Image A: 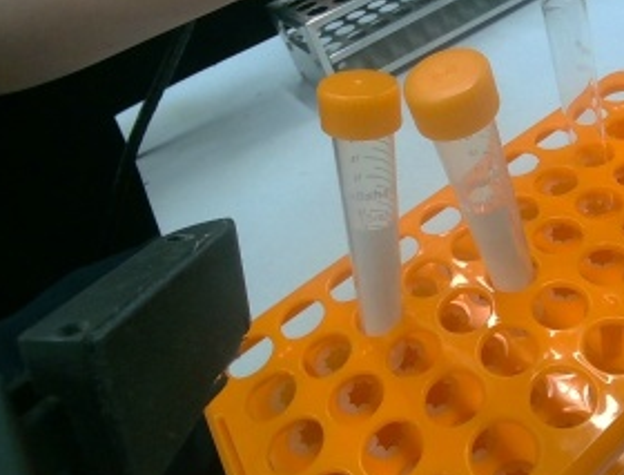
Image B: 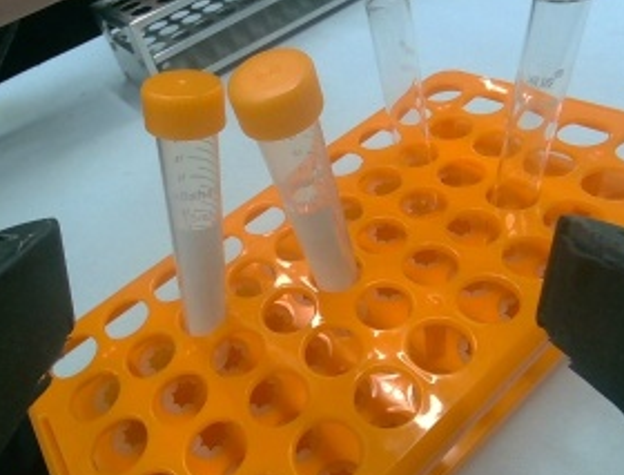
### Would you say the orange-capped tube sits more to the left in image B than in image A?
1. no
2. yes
2

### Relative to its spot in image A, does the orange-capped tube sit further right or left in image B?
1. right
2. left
2

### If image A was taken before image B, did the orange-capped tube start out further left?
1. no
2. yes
1

